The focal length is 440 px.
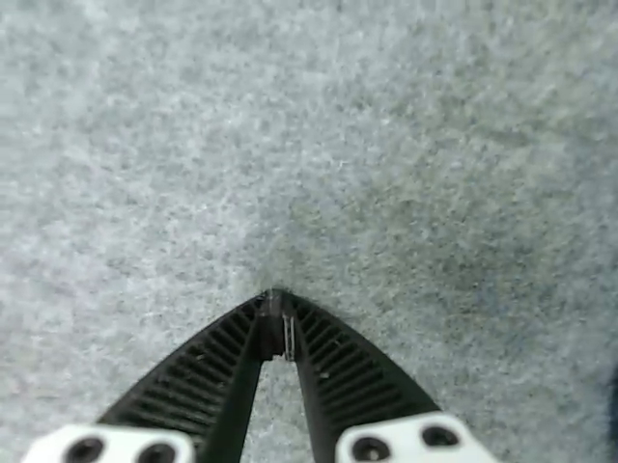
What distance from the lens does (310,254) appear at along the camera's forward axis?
4.52 inches

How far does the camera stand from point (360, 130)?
10.5 centimetres

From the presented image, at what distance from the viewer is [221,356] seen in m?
0.098

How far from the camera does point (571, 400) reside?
132mm

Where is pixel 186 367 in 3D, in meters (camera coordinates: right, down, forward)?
(-0.024, 0.030, 0.094)

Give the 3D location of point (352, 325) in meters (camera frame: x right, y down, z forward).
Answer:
(0.015, 0.027, 0.122)

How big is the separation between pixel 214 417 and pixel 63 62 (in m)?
0.083

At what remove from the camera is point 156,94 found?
0.332 feet

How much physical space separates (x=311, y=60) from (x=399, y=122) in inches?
0.99

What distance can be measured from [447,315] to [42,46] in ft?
0.393

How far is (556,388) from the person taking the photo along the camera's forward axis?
131mm

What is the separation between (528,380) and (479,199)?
0.060 metres

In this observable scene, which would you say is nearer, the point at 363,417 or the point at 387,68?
the point at 363,417

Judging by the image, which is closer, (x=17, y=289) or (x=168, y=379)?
(x=168, y=379)

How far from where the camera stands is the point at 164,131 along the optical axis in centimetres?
10.4

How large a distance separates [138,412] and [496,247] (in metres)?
0.093

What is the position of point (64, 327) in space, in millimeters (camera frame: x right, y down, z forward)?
(-64, 27, 120)

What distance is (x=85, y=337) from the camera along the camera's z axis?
12.1 centimetres

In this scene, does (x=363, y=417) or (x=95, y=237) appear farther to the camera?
(x=95, y=237)

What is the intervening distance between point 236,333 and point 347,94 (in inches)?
2.46

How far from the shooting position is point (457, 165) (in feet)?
0.355
